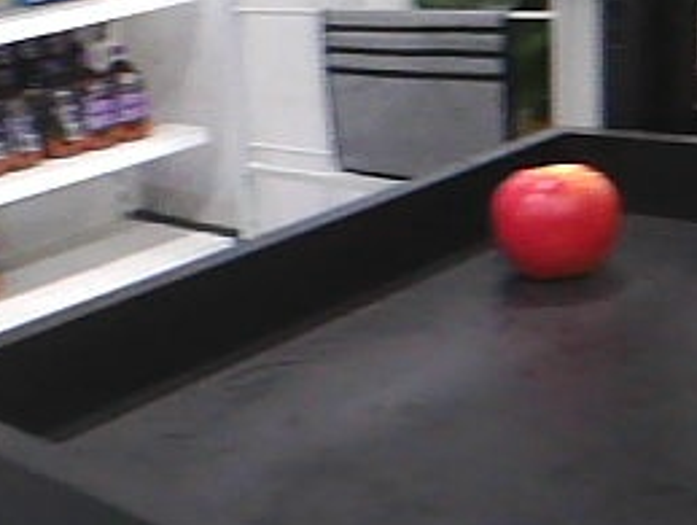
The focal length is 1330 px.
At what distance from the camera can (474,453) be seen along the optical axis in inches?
29.95

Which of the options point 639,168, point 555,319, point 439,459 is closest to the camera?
point 439,459

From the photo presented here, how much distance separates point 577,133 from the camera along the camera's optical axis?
1190 millimetres

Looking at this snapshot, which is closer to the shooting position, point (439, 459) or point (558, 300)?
point (439, 459)

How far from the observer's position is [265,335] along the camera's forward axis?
37.31 inches

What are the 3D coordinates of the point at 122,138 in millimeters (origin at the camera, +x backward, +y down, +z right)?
(-2890, -269, -494)

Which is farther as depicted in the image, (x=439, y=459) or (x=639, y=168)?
(x=639, y=168)

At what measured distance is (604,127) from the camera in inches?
47.97

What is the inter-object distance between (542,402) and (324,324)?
0.704 feet

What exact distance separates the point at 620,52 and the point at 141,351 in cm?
56.0

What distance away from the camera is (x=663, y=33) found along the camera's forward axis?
119.1 centimetres

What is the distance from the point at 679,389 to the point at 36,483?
405 mm

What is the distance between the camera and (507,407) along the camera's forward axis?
81.8 centimetres

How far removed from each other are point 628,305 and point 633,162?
0.772 feet

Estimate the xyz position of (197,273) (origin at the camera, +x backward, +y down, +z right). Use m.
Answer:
(-0.905, 0.008, -0.104)

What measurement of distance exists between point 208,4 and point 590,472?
2.38m

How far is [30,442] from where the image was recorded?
666 mm

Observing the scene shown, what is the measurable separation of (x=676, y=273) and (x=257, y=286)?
327 mm

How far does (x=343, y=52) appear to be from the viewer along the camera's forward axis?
2386 mm

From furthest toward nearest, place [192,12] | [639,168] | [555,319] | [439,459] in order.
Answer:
1. [192,12]
2. [639,168]
3. [555,319]
4. [439,459]

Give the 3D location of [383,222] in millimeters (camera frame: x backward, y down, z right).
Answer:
(-1039, -31, 26)

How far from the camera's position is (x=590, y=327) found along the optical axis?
93.9 cm
